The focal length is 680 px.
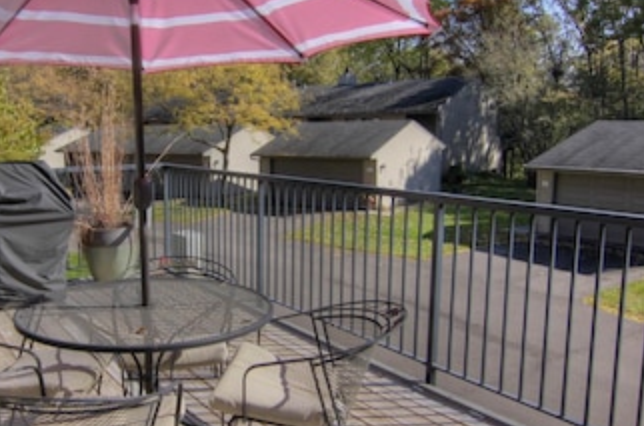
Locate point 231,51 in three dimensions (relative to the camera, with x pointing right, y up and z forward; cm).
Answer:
(-46, 80, 336)

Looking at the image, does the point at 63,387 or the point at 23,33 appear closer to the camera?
the point at 63,387

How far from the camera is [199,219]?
548cm

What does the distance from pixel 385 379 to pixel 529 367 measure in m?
5.31

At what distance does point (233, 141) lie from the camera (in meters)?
27.9

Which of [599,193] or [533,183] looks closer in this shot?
[599,193]

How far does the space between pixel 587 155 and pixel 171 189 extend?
56.5 feet

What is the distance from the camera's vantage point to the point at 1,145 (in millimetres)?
7687

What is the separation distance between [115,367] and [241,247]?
5.24 ft

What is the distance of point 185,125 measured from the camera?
22.6m

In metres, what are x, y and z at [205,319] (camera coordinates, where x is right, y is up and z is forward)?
(-0.41, -0.37, 2.33)

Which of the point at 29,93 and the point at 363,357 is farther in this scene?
the point at 29,93

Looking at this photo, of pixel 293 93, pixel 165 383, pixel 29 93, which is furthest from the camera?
pixel 293 93

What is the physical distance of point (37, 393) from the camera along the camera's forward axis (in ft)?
7.48

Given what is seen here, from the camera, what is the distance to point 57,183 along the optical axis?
4849 mm

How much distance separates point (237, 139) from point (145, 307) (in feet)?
85.3

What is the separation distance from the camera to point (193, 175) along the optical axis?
17.1ft

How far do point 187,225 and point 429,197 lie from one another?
293 centimetres

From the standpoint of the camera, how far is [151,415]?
1677mm

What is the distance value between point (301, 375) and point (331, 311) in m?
0.36

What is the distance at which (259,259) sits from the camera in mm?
4609

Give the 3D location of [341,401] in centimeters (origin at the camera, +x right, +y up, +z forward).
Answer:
(6, -62, 223)

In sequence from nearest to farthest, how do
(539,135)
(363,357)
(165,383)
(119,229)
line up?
1. (363,357)
2. (165,383)
3. (119,229)
4. (539,135)
